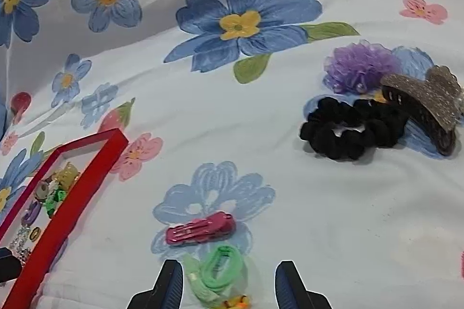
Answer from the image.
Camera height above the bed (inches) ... 6.9
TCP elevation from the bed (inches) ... 2.4
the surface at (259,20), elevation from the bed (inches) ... 0.7
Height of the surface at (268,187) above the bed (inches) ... 0.0
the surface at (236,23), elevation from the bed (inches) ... 0.9
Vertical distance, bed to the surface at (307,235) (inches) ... 0.0
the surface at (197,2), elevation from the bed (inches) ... 3.0
